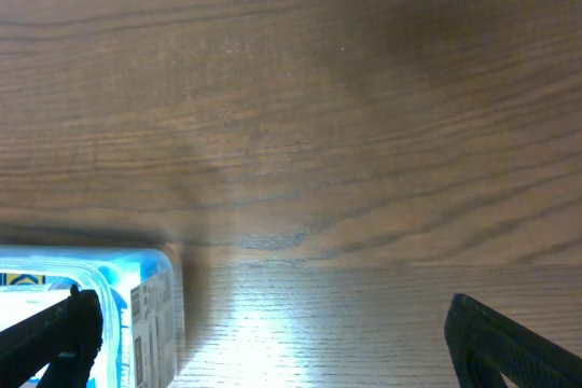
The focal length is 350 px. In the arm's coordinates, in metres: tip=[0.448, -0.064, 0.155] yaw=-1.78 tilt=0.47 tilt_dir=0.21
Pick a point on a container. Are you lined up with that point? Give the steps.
Container: at (128, 274)
Spot straight below the gripper: (319, 240)
Offset right in the image ~ -0.114 m
Offset up in the image ~ -0.018 m
Image right, in the arm's axes = (cos(yaw), sin(yaw)) = (cos(-1.78), sin(-1.78)) = (-0.208, -0.978)
Image up, in the arm's axes = (-sin(yaw), cos(yaw)) = (0.978, -0.208)
Move = offset right * image right + offset up * image up = -0.114 * (-0.208, -0.978) + (-0.018) * (0.978, -0.208) = (0.006, 0.115) m
Goal = tip + move = (0.448, -0.064) + (0.006, 0.115) = (0.454, 0.051) m
Length of the move = sqrt(0.006**2 + 0.115**2) = 0.115 m
Lined up (within 0.02 m)? 0.115 >= 0.02, so no
